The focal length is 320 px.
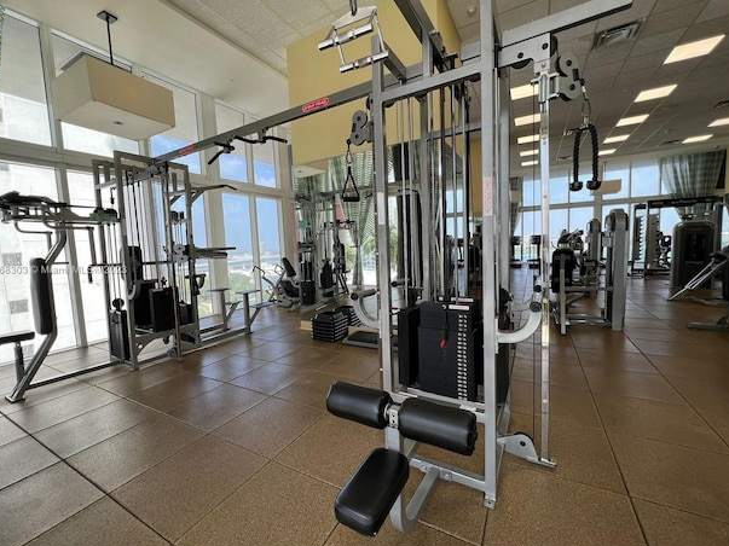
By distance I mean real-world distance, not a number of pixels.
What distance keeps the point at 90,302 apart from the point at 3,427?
2.60 meters

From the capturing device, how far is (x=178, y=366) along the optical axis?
3.62 metres

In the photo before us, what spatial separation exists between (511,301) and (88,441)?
304 cm

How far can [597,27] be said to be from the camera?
401 cm

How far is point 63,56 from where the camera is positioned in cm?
422

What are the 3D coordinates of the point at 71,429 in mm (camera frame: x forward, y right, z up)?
(2381, -2187, -1169)

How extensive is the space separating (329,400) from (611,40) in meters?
5.71

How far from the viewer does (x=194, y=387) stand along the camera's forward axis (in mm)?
3048

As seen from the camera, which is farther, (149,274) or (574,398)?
(149,274)

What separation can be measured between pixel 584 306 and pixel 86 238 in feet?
26.9

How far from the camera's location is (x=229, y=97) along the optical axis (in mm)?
6082

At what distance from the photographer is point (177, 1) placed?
3.62 metres

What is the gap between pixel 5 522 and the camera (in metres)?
1.59

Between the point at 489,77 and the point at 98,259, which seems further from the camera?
the point at 98,259

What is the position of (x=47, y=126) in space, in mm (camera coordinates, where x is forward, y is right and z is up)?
(4093, -4105, 1903)

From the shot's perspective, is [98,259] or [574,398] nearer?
[574,398]

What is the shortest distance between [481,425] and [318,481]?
114 cm

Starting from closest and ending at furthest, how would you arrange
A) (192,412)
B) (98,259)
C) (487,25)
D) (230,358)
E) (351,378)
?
(487,25) < (192,412) < (351,378) < (230,358) < (98,259)

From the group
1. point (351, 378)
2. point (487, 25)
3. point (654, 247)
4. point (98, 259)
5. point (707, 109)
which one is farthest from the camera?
point (654, 247)

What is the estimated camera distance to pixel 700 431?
209 cm

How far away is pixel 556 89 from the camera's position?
58.0 inches

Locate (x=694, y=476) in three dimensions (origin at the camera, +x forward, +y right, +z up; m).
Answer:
(1.72, 1.71, -1.06)

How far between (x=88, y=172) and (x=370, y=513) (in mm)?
5783
